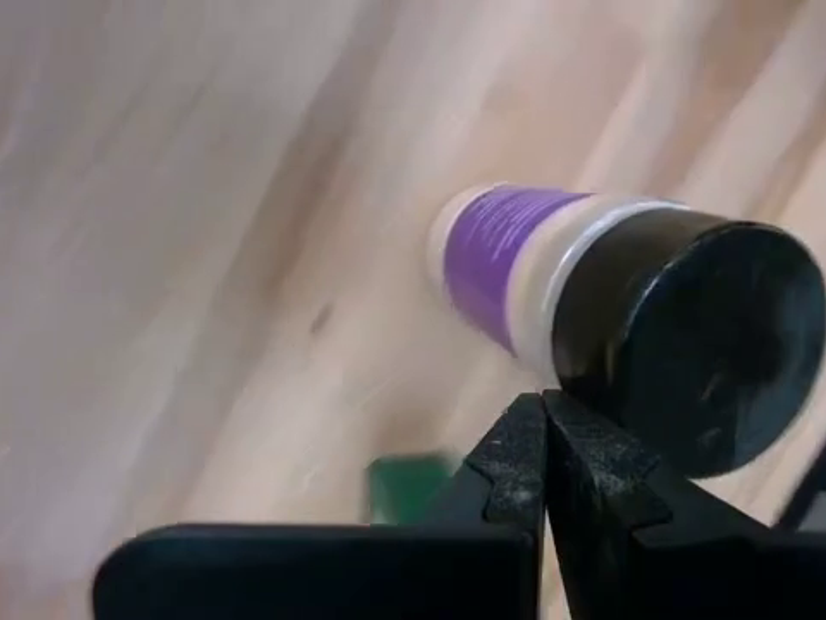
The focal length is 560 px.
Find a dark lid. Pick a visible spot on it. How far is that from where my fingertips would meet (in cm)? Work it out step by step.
Where the fingertips would meet: pixel (535, 413), depth ≈ 11.0 cm
Dark lid: pixel (692, 319), depth ≈ 9.3 cm
Ahead = object depth − fingertip depth = 9.3 − 11.0 = -1.7 cm
Right of the fingertips ≈ 2.5 cm
Down from the fingertips ≈ -1.8 cm
Total distance = √(ahead² + right² + down²) = √((-1.7)² + 2.5² + (-1.8)²) = 3.5 cm
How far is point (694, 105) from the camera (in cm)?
20.0
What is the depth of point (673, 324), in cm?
9.2
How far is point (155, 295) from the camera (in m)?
0.160
